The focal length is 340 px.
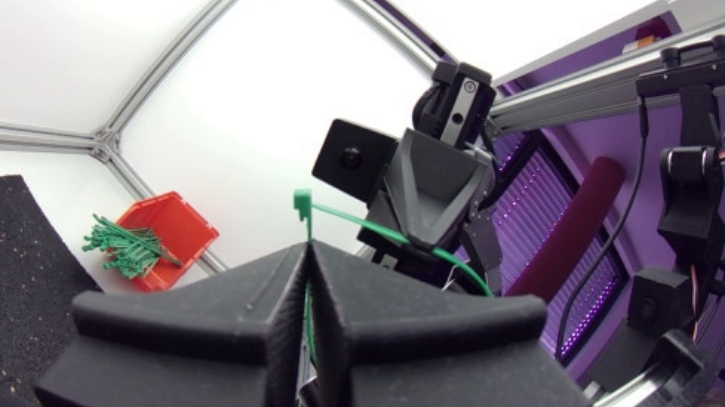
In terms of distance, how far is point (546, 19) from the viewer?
0.435 metres

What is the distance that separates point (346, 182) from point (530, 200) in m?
2.879

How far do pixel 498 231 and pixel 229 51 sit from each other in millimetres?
2532

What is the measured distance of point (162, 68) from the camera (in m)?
0.685

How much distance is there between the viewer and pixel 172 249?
656 mm

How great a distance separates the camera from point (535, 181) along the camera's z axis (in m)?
2.679

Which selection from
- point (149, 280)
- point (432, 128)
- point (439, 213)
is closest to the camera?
point (439, 213)

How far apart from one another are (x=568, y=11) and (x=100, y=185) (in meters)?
0.983

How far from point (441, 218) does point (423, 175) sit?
0.159 feet

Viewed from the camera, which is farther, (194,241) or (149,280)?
(194,241)

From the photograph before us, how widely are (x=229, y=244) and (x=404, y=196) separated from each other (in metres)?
0.750

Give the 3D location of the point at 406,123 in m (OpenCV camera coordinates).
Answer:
(0.114, -0.196, 0.818)

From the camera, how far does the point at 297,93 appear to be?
772 mm

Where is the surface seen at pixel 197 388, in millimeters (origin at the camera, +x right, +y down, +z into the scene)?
(-21, 26, 37)

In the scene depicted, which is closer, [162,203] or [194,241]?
[162,203]

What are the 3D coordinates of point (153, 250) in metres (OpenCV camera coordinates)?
(-0.384, 0.101, 0.539)

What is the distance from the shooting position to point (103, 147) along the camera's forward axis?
0.663m

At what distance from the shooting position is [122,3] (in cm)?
44.0

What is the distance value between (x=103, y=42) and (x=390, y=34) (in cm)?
67.9

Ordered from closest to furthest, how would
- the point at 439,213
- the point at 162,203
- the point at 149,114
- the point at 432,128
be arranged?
1. the point at 439,213
2. the point at 432,128
3. the point at 162,203
4. the point at 149,114

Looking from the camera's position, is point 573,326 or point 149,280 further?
point 573,326

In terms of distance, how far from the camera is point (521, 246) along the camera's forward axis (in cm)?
271.4

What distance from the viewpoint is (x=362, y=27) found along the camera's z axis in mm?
771
